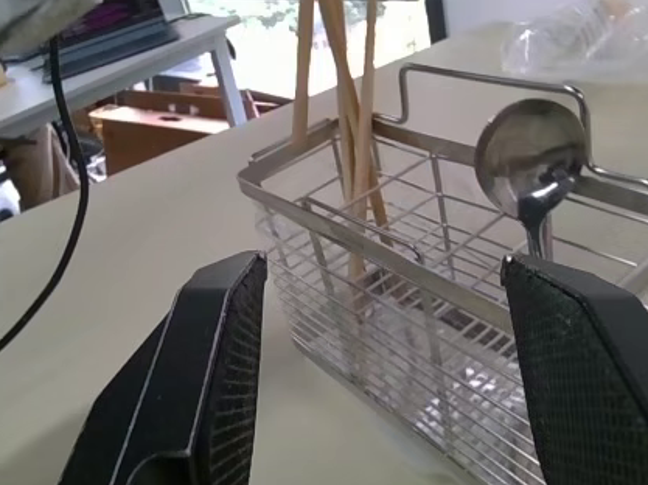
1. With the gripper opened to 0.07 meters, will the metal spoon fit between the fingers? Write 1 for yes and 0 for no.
1
